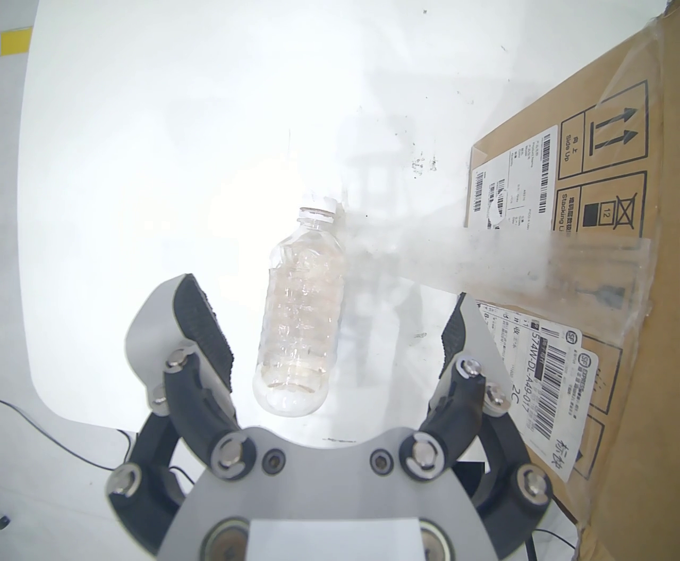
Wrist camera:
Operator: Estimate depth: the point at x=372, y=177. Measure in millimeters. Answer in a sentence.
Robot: The distance between the lens and the point at x=372, y=177 is 234 mm.
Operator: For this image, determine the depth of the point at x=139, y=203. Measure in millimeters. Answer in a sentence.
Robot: The estimated depth of the point at x=139, y=203 from the camera is 234 mm.
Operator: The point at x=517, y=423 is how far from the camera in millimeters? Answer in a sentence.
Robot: Relative to the camera, the point at x=517, y=423 sits at a depth of 164 mm.
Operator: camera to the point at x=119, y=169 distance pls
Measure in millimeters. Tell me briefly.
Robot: The depth of the point at x=119, y=169 is 228 mm.
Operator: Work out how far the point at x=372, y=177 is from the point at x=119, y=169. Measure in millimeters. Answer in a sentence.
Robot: The segment joining the point at x=372, y=177 and the point at x=119, y=169 has a length of 239 mm.
